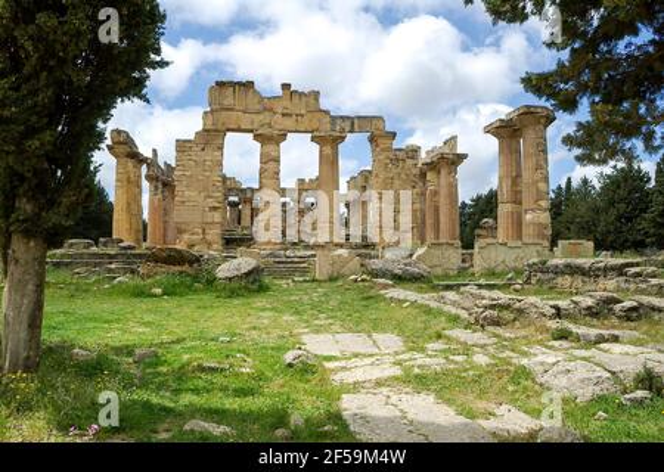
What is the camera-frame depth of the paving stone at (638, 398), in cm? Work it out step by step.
Opposite edges: (620, 399), (652, 394)
Actual span across the view ≈ 27.0 cm
Span in the image = √((652 − 620)² + (399 − 394)²) = 32 px
Focal length ≈ 600 px
Depth = focal length × actual span / span in the image = 600 × 27.0 / 32 = 506.2 cm
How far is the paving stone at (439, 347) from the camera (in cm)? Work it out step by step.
Opposite edges: (425, 347), (451, 345)
Actual span across the view ≈ 32.8 cm
Span in the image = √((451 − 425)² + (347 − 345)²) = 26 px
Depth = focal length × actual span / span in the image = 600 × 32.8 / 26 = 756.9 cm
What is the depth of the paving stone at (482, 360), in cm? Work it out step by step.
Opposite edges: (471, 357), (494, 362)
Actual span across the view ≈ 26.5 cm
Span in the image = √((494 − 471)² + (362 − 357)²) = 24 px
Depth = focal length × actual span / span in the image = 600 × 26.5 / 24 = 662.5 cm
